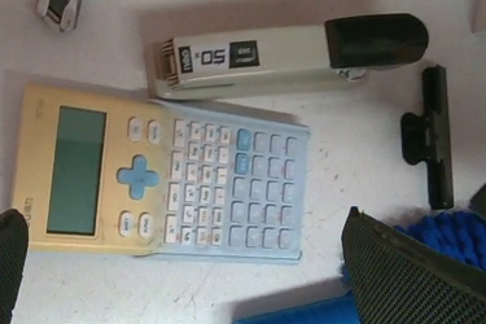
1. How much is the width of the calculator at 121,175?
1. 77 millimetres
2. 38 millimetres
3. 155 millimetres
1. 77 millimetres
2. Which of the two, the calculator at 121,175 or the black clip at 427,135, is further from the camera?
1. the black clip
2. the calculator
1. the black clip
